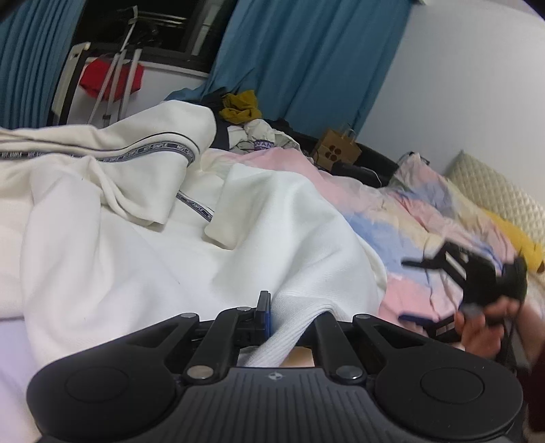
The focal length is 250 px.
Measured from the camera, the closer of pixel x=291, y=77 and the brown paper bag seen at x=337, y=150 is pixel x=291, y=77.
In the real scene, the red garment seen at x=95, y=76 and the brown paper bag seen at x=337, y=150 are separated by 1.77 metres, point to point.
The range from the camera to the red garment seen at x=95, y=76 is 0.90 metres.
Relative to the camera, pixel x=361, y=148 sits at a depth of 1.91 metres.
